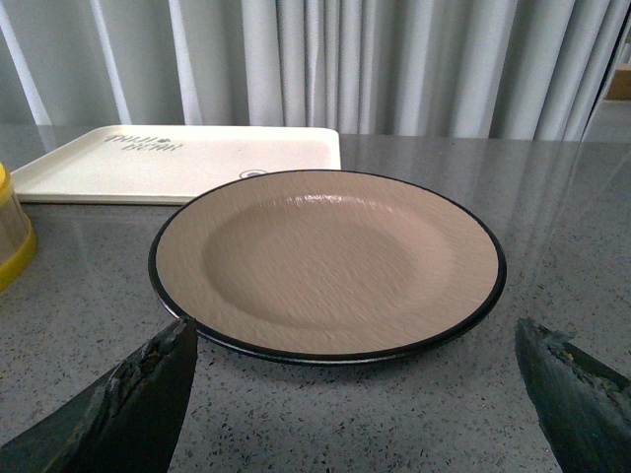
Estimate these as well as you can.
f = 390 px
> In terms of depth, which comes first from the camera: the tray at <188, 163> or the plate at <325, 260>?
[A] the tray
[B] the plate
B
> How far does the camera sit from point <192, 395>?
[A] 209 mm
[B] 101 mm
A
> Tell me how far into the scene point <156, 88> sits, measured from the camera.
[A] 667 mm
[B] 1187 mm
A
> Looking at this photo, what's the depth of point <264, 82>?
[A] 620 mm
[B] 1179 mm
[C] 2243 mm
A
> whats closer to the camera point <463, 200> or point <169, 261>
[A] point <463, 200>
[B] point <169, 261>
B
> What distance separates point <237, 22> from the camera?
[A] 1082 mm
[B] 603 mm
B
